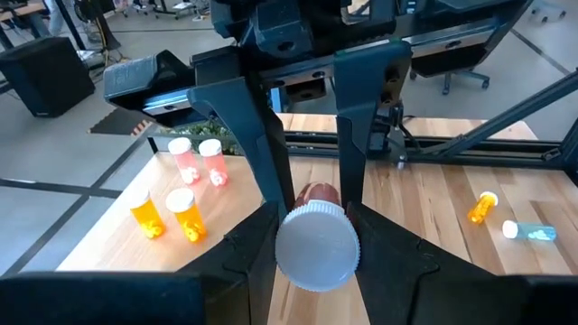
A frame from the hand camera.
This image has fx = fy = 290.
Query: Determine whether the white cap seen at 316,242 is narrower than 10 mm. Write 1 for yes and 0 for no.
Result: 0
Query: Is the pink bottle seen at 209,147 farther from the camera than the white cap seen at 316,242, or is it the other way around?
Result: The pink bottle.
